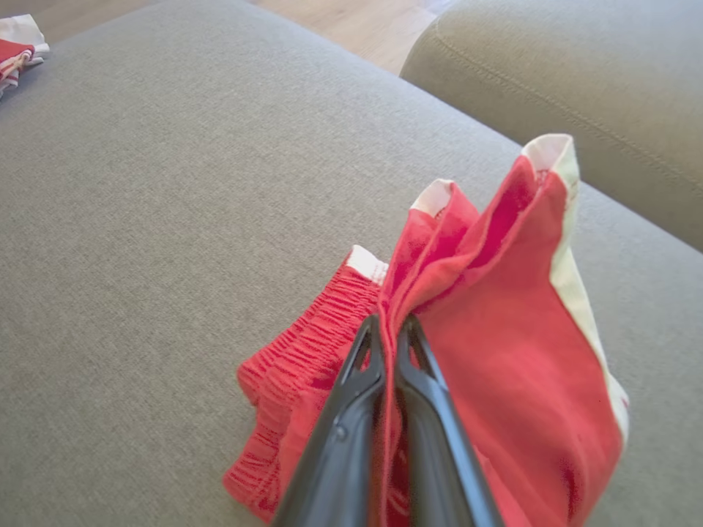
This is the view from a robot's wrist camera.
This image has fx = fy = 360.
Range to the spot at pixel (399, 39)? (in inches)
around 42.1 in
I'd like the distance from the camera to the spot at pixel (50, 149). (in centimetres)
around 29.6 cm
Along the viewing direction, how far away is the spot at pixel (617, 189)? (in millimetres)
around 371 mm
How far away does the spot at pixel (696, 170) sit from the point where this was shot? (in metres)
around 0.336 m
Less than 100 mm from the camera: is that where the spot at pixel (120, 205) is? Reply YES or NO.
NO
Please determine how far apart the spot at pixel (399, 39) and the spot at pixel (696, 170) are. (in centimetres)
around 93.6 cm
